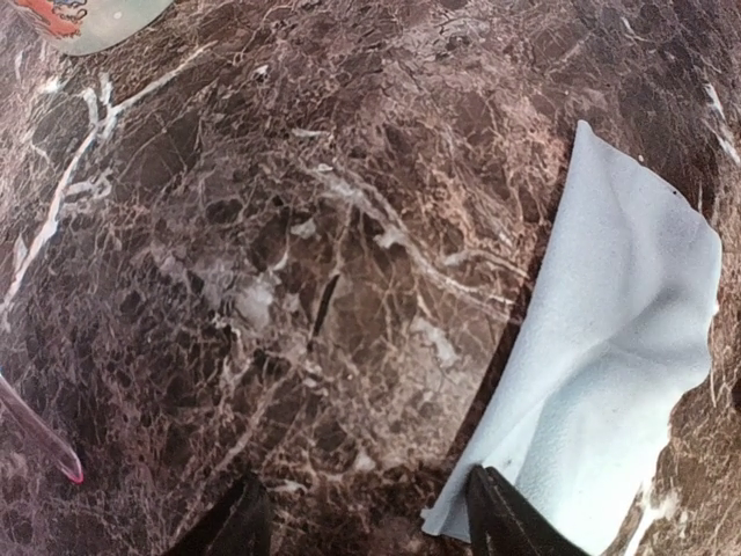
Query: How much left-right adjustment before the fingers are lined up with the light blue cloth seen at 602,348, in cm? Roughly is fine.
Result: Approximately 7 centimeters right.
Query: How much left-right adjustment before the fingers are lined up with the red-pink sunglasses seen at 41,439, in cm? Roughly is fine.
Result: Approximately 11 centimeters left.
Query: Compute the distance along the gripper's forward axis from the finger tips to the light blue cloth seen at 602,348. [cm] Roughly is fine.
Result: 2 centimeters or so.
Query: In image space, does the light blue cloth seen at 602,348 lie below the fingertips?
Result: No.
